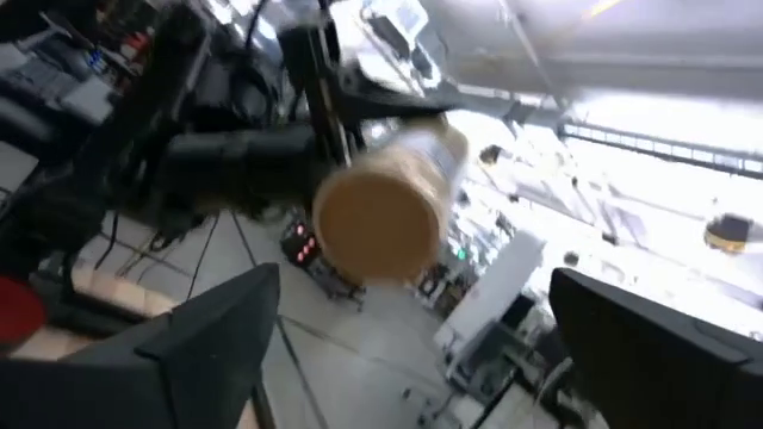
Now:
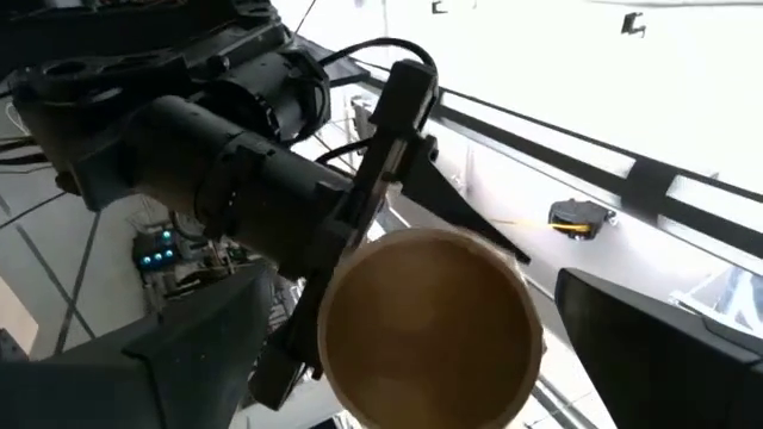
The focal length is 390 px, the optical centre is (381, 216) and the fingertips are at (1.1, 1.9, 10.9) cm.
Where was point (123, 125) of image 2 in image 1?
[158, 181]
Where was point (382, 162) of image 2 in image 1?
[323, 104]
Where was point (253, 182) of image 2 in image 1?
[253, 169]
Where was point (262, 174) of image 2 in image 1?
[253, 159]
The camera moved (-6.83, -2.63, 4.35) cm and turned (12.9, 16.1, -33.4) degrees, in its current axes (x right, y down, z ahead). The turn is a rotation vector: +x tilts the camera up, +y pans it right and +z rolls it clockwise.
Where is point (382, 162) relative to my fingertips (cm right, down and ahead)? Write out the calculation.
In image 1: (323, 104)
Lens distortion: small
Without the rotation = (323, 104) rotated by (-12.9, -16.1, 33.4) degrees = (265, 142)
Parallax in x = 265 − 382 = -117 px
Pixels from centre = 265 − 381 = -116 px
Depth = (focal length × move right − pixels from centre × move ahead) ÷ parallax = (390 × (-6.83) − (-116) × 4.35) ÷ (-117) = (-2663.7 − (-504.6)) ÷ (-117) = -2159.1 ÷ (-117) = 18.5 cm
Right of the camera = (x − centre x) × depth ÷ focal length = (382 − 381) × 18.5 ÷ 390 = 0.0 cm
Down from the camera = (y − centre y) × depth ÷ focal length = (162 − 216) × 18.5 ÷ 390 = -2.6 cm
Offset = (right, down, depth) − fingertips = (0.0, -2.6, 18.5) − (1.1, 1.9, 10.9) = (-1.1, -4.5, 7.6) cm
Would closing now pinch that exact spot? no
